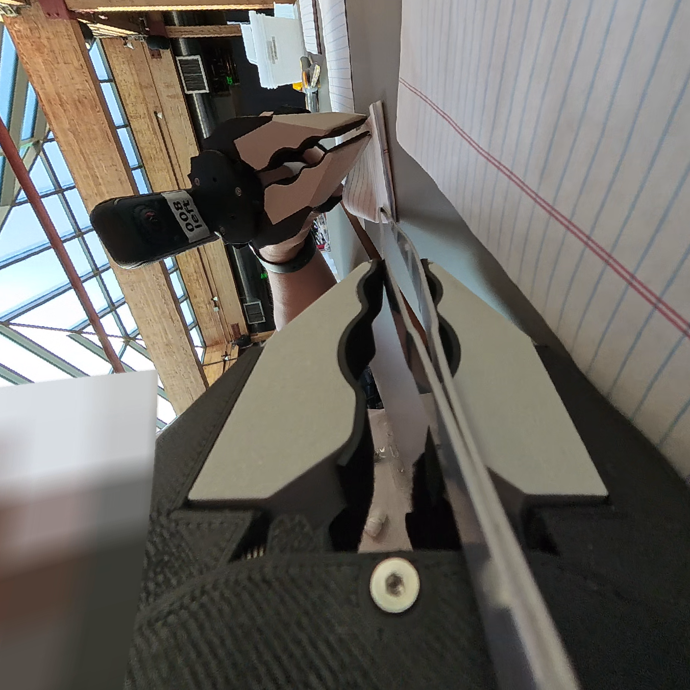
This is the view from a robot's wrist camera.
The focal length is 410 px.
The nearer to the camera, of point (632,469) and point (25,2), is point (632,469).
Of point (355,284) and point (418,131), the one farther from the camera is point (418,131).
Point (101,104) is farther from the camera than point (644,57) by 460 cm.
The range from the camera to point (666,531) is 6 cm.
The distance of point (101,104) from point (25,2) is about 97 cm.
